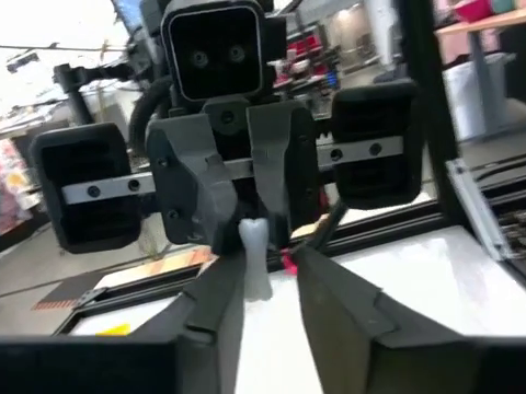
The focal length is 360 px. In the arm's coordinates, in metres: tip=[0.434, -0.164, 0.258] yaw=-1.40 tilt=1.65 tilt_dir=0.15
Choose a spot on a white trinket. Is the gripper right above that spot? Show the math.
White trinket: at (255, 257)
Spot straight below the gripper: below the image
Error right in the image ≈ -0.005 m
Error up in the image ≈ 0.008 m
Image right, in the arm's axes = (cos(yaw), sin(yaw)) = (cos(-1.40), sin(-1.40)) = (0.170, -0.985)
Image up, in the arm's axes = (-sin(yaw), cos(yaw)) = (0.985, 0.170)
Move = error right * image right + error up * image up = -0.005 * (0.170, -0.985) + 0.008 * (0.985, 0.170) = (0.007, 0.006) m
Target = tip + move = (0.434, -0.164) + (0.007, 0.006) = (0.441, -0.158) m
Distance to move = sqrt(0.007^2 + 0.006^2) = 0.009 m
Lined up (within 0.02 m)? 0.009 < 0.02, so yes
